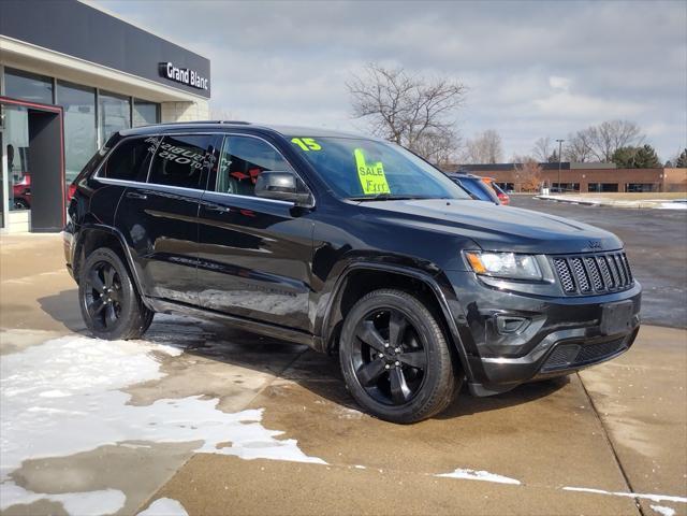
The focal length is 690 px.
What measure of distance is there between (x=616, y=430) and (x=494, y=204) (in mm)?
1796

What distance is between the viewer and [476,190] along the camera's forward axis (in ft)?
40.3

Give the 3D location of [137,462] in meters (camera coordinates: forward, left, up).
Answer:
(3.63, 1.08, -1.07)

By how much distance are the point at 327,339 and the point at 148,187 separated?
85.6 inches

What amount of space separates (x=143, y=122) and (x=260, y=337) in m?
17.1

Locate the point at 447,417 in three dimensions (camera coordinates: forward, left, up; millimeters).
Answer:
(4477, -671, -1032)

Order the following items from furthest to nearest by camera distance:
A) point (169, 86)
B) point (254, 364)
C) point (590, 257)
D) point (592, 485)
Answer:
point (169, 86)
point (254, 364)
point (590, 257)
point (592, 485)

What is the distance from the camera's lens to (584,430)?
4355mm

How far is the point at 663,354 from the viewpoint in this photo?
6.33m

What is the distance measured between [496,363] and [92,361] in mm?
3187

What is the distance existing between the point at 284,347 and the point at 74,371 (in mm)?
1786

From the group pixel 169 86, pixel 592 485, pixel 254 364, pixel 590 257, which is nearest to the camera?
pixel 592 485

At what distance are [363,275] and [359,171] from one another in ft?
3.04

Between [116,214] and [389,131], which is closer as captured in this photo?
[116,214]

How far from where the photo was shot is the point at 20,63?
1540 cm

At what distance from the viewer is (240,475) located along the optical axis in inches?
139

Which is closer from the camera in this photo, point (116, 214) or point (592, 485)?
point (592, 485)

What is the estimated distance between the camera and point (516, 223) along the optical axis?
4285mm

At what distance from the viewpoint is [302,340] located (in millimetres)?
4711

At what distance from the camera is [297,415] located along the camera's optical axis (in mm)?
4410

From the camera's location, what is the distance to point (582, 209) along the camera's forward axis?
40406mm

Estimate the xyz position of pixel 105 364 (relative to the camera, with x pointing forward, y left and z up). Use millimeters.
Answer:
(5309, 1826, -820)
